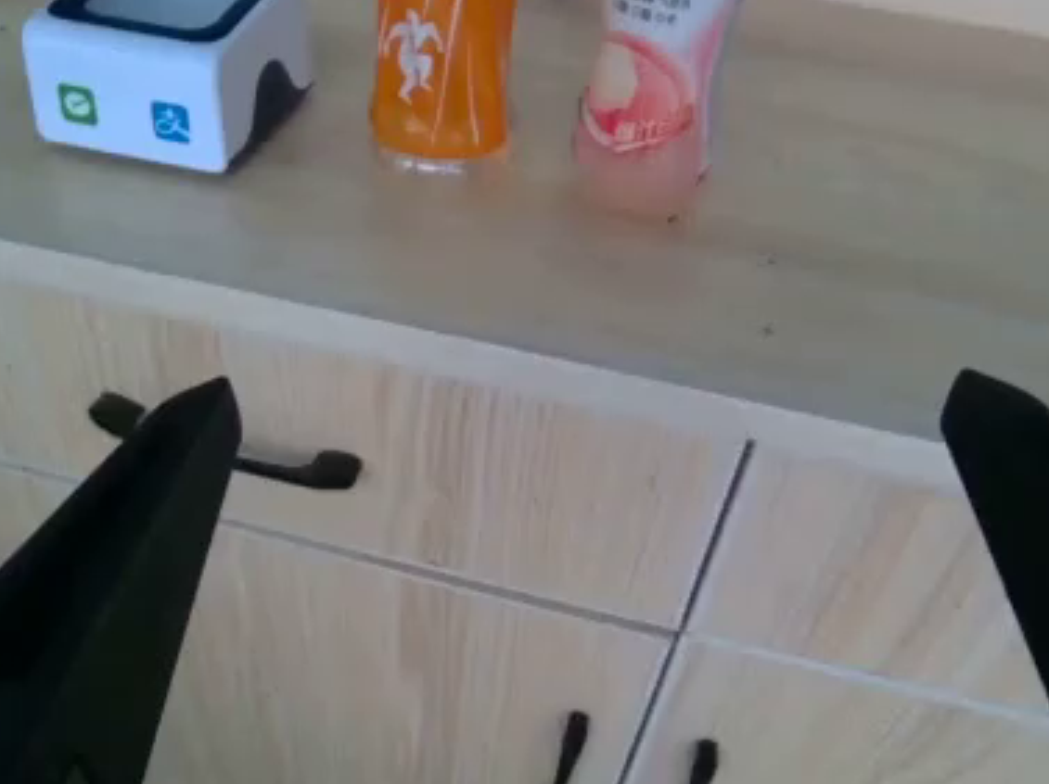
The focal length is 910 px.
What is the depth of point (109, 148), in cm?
42.0
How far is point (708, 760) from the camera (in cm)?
54.0
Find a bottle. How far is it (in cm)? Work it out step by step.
Location: (452, 120)
Edges: (377, 52), (507, 59)
Span in the image = sqrt((507 - 377)^2 + (59 - 52)^2) = 130 px
Real span: about 5.8 cm
Distance from the camera = focal length * real span / span in the image = 910 * 5.8 / 130 = 40.6 cm
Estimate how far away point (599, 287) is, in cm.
40.3
